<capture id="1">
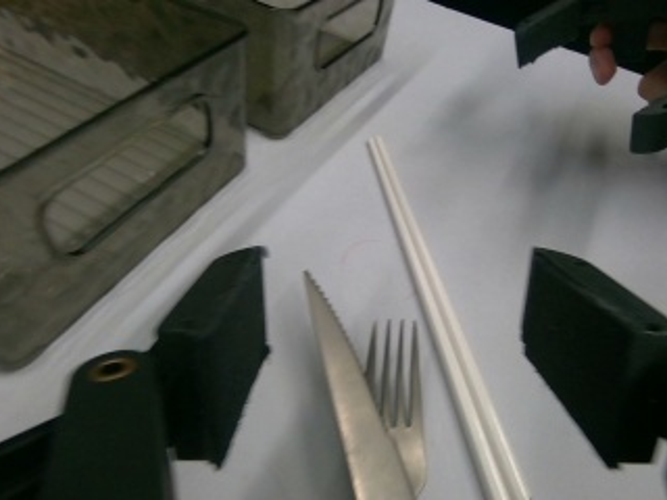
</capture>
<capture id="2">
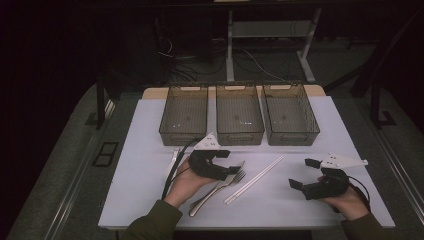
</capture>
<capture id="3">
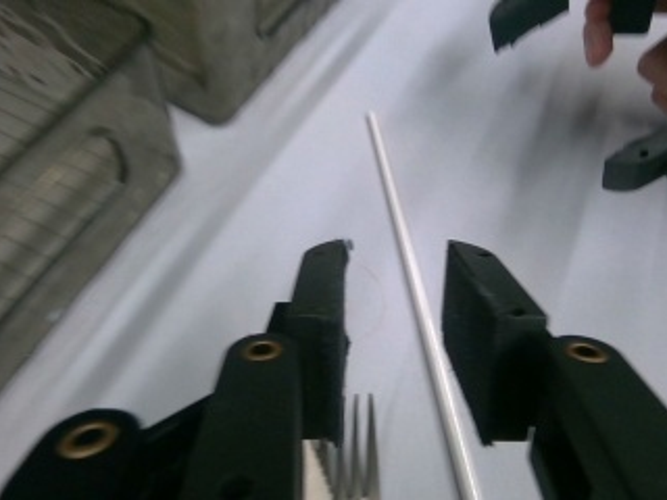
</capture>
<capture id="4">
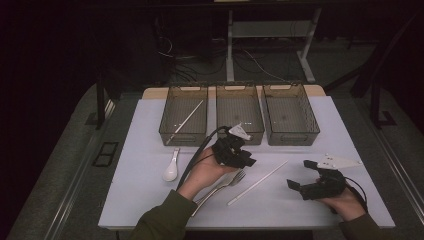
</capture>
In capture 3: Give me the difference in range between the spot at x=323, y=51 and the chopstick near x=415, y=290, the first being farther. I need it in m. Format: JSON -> {"value_m": 0.061}
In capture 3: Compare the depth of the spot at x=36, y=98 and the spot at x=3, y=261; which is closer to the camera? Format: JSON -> {"value": "spot at x=3, y=261"}
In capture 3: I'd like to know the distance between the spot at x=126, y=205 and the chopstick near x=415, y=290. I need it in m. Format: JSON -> {"value_m": 0.129}
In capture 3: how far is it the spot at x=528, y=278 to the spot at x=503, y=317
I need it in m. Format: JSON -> {"value_m": 0.161}
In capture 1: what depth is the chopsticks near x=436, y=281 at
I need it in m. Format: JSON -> {"value_m": 0.222}
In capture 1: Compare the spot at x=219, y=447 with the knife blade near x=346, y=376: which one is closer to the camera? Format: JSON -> {"value": "spot at x=219, y=447"}
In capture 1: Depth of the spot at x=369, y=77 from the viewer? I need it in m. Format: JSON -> {"value_m": 0.338}
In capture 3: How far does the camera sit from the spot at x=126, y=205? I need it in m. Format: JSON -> {"value_m": 0.187}
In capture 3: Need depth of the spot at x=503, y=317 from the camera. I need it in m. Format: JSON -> {"value_m": 0.071}
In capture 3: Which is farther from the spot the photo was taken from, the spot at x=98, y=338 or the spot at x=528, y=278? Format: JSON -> {"value": "spot at x=528, y=278"}
